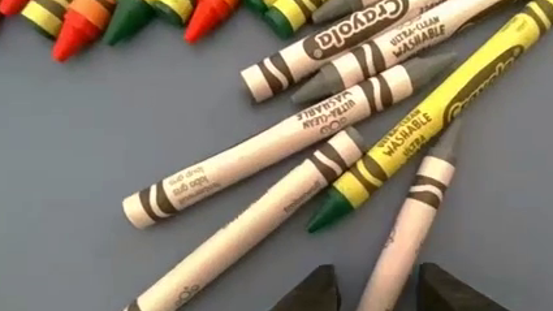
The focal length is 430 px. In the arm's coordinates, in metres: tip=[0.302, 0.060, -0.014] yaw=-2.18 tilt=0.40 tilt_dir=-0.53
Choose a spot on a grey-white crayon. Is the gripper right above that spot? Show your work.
Grey-white crayon: at (396, 259)
Going straight down, the gripper lands at: (381, 287)
Gap right in the image: about 0.003 m
Gap up in the image: about 0.007 m
Image right, in the arm's axes = (cos(yaw), sin(yaw)) = (cos(-2.18), sin(-2.18)) = (-0.572, -0.820)
Image up, in the arm's axes = (-sin(yaw), cos(yaw)) = (0.820, -0.572)
Move = gap right * image right + gap up * image up = 0.003 * (-0.572, -0.820) + 0.007 * (0.820, -0.572) = (0.004, -0.006) m
New position = tip + move = (0.302, 0.060) + (0.004, -0.006) = (0.306, 0.054) m
Distance to move = sqrt(0.004^2 + (-0.006)^2) = 0.007 m
Lined up (within 0.02 m)? 0.007 < 0.02, so yes
